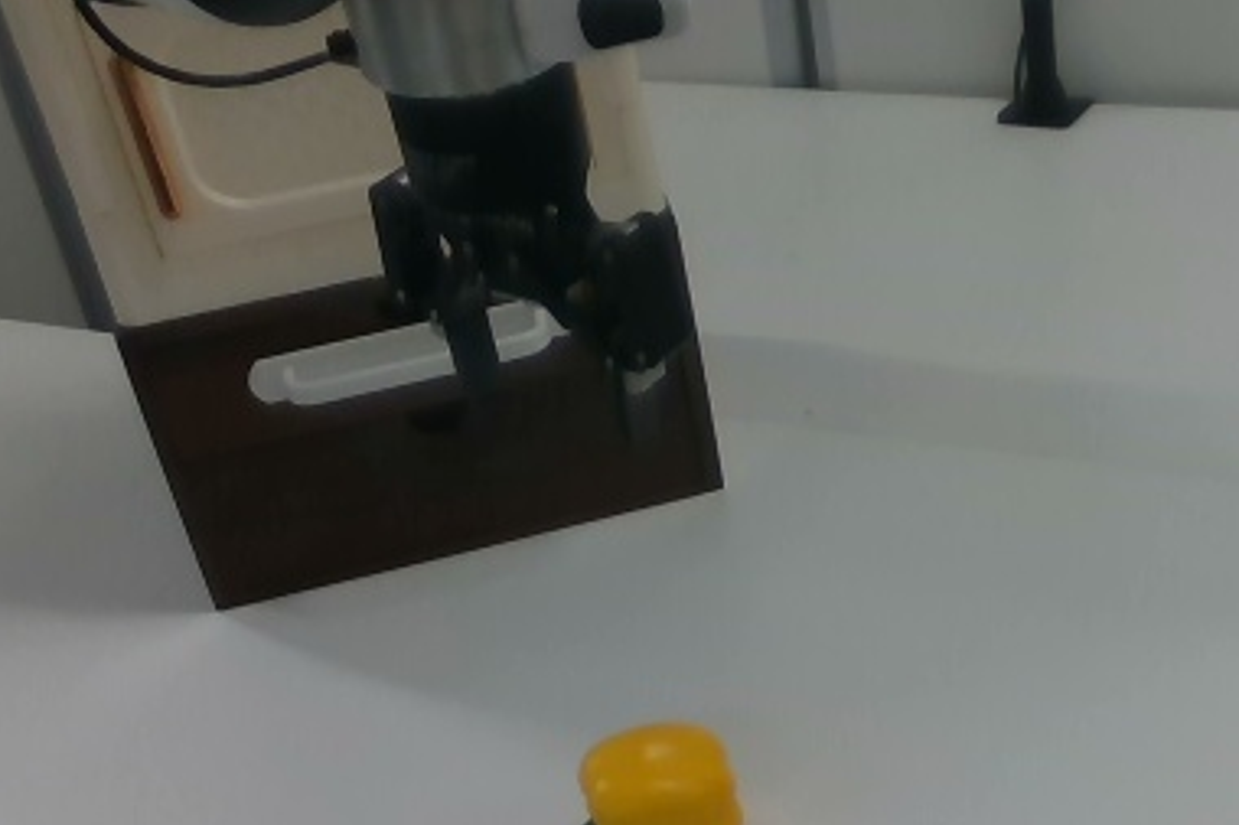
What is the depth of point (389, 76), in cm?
75.4
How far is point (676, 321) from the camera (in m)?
0.820
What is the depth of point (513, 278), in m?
0.833
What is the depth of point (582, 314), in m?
0.817
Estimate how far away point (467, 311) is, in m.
0.885
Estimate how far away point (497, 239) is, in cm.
82.4
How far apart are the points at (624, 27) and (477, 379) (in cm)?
20.5
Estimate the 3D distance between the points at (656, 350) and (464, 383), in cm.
12.7
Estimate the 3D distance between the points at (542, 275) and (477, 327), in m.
0.089
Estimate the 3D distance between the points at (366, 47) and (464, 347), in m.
0.169
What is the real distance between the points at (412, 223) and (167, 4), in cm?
19.7
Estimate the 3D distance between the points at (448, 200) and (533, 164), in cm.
3.8
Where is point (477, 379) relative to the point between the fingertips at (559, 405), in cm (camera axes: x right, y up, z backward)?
-3.9, 1.3, -1.6
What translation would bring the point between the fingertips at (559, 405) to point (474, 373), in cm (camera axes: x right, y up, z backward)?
-4.0, 1.5, -1.3
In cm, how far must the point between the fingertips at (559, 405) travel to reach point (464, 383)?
4.7
